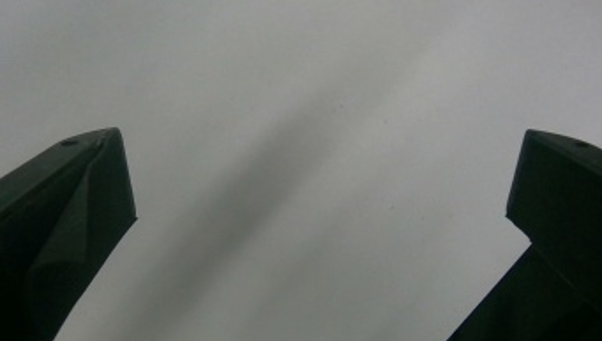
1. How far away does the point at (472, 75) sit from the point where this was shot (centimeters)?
17.2
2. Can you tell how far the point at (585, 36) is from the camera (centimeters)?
18.1
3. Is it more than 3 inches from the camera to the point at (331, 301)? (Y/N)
Y.
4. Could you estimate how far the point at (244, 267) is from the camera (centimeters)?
16.3
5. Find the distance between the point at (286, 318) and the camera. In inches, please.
6.7
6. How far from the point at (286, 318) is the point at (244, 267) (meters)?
0.031
